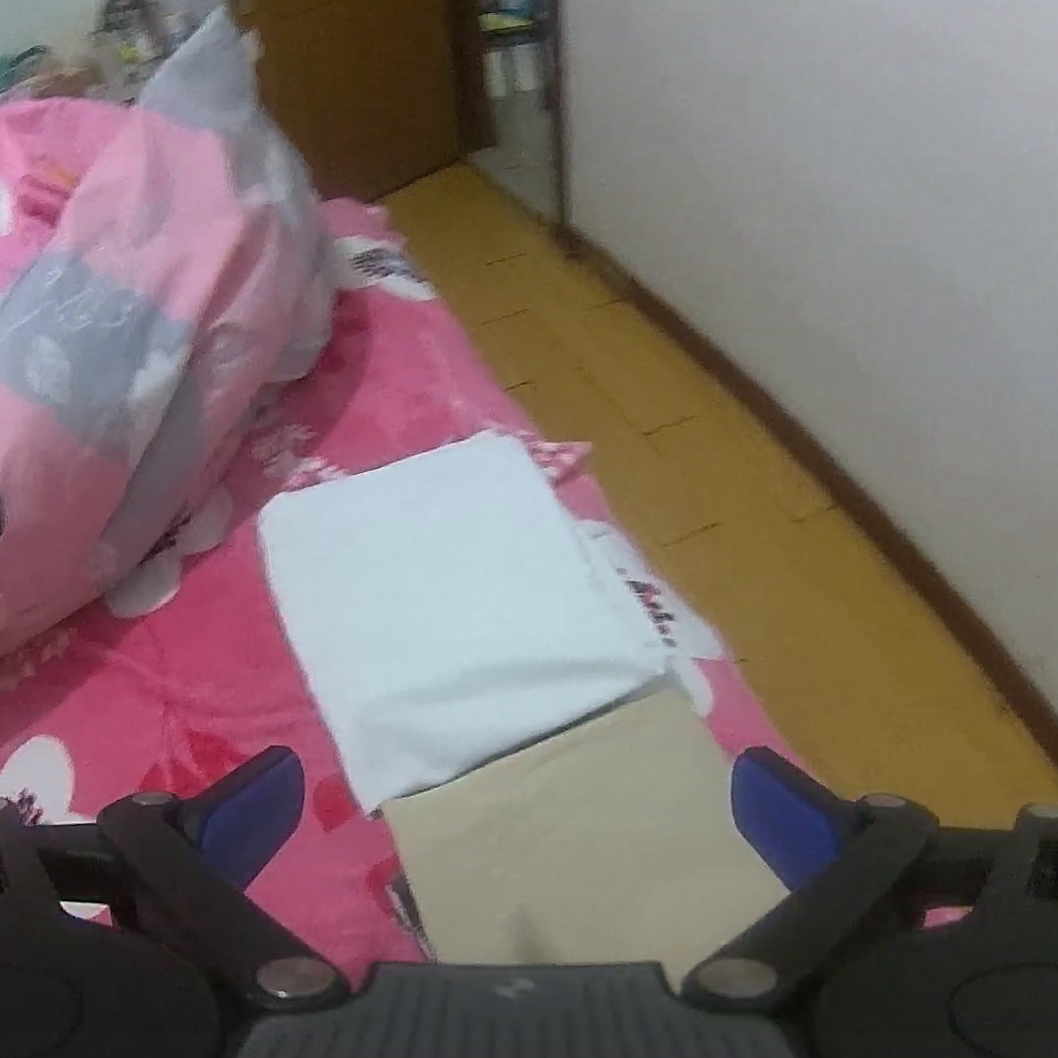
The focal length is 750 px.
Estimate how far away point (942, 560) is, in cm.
116.8
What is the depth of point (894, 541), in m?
1.25
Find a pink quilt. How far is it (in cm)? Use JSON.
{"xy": [176, 673], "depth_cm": 65.3}
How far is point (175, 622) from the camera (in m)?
0.69
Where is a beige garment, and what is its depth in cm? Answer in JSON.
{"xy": [589, 845], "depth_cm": 45.6}
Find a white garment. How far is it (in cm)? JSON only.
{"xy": [454, 623], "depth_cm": 54.9}
